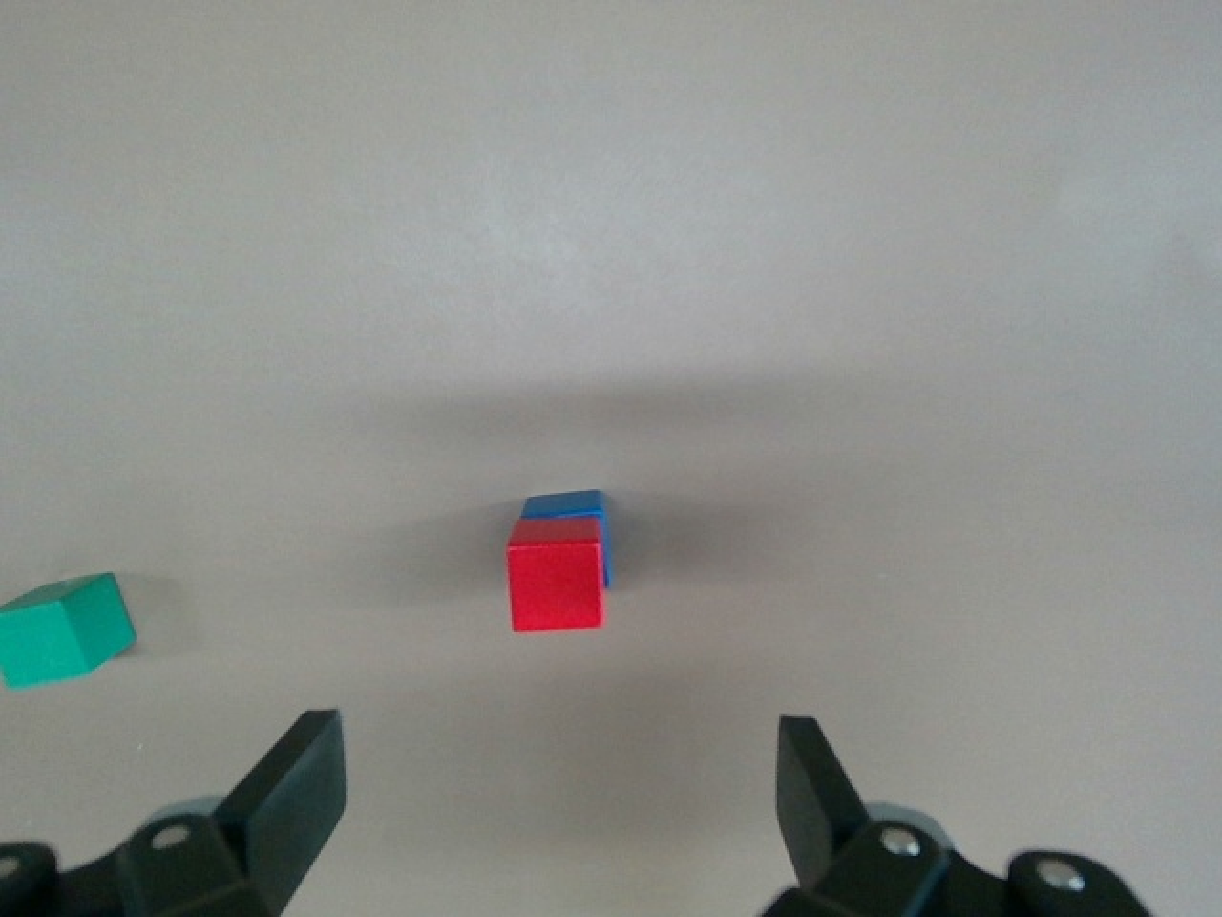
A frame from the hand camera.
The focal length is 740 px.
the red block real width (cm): 4.8
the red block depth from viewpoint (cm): 38.0
